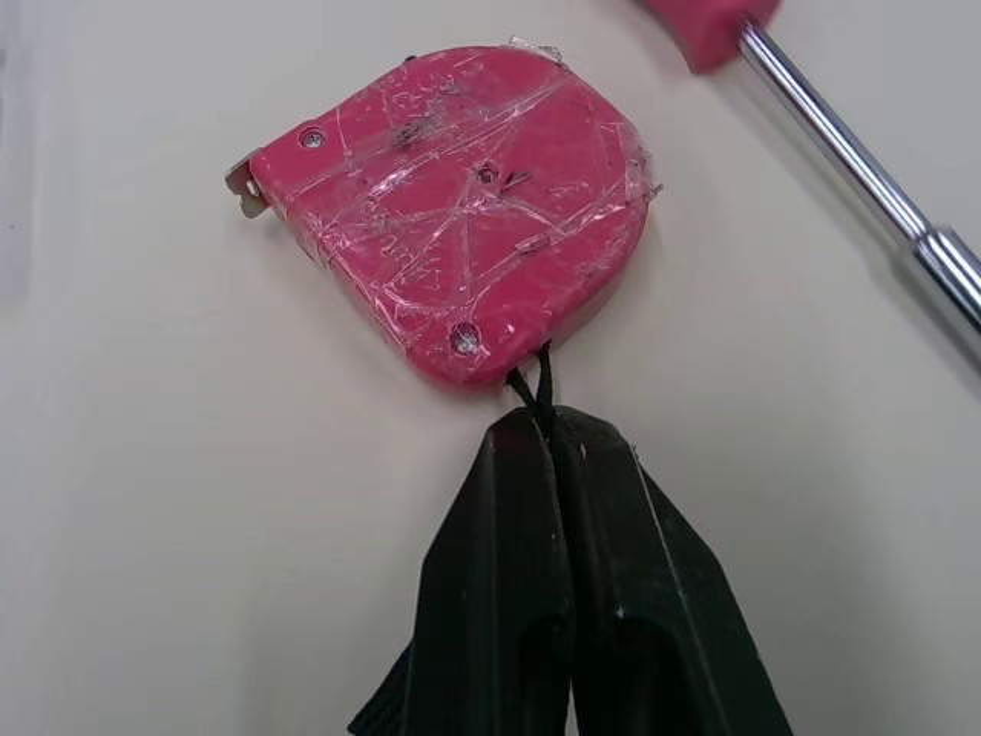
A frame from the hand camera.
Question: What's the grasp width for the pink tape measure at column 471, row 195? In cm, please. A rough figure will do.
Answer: It's about 6 centimetres across.

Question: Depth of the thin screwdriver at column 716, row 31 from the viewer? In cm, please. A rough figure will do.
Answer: 12 centimetres, roughly.

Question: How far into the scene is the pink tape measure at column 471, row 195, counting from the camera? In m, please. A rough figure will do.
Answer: I'd estimate 0.10 metres.

